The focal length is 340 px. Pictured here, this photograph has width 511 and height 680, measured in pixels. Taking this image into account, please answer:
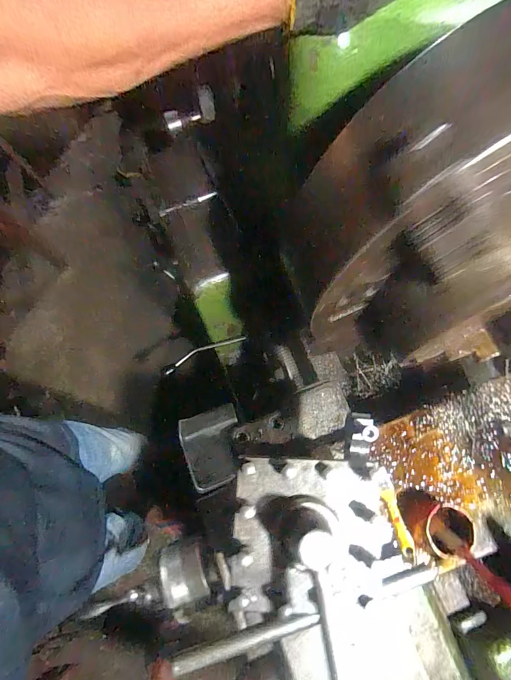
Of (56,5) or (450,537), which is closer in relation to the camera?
(56,5)

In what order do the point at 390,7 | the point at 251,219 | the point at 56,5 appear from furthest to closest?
the point at 251,219 > the point at 390,7 > the point at 56,5

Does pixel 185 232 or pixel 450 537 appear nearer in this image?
pixel 450 537

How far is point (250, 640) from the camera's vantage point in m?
0.313

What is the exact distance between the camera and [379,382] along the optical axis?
2.113ft

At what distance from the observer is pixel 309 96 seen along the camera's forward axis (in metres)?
0.412

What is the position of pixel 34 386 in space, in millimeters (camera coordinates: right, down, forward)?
(-909, 221, 1411)

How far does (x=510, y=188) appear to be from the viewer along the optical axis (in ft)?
1.014

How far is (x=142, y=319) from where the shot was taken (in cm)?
157.7

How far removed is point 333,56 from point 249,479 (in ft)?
1.392

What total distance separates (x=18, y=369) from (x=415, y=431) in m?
1.524

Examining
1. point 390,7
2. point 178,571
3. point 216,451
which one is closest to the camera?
point 390,7

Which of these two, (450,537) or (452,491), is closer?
(450,537)

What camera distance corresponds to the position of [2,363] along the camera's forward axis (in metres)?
1.391

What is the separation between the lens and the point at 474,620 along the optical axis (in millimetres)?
424

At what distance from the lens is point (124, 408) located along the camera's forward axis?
4.806 feet

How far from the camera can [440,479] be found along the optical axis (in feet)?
1.461

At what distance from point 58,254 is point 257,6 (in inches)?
57.76

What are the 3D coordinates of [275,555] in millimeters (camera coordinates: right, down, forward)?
(19, 203, 279)

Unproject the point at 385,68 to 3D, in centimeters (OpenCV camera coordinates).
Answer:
(13.3, -26.1, 38.8)

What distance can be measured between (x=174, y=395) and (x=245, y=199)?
0.980m

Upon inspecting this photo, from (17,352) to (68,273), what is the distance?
394mm

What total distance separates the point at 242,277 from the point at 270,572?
71.0 centimetres
